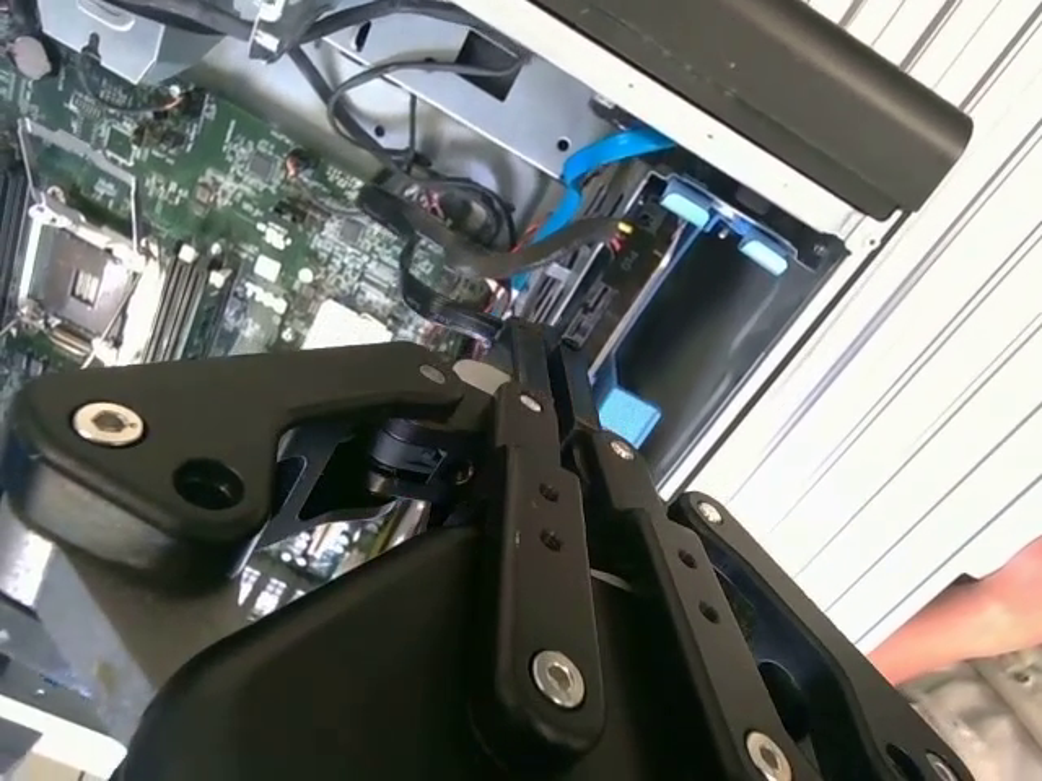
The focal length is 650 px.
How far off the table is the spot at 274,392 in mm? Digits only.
286

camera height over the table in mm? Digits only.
363

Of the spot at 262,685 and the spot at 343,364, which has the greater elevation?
spot at 262,685

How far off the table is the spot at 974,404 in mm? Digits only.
0

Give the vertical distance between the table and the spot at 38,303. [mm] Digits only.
0

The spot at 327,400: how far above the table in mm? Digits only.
282

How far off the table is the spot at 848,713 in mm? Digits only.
302

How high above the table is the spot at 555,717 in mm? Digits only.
321

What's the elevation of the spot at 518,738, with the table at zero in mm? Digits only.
323

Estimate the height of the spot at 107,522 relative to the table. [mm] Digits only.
314

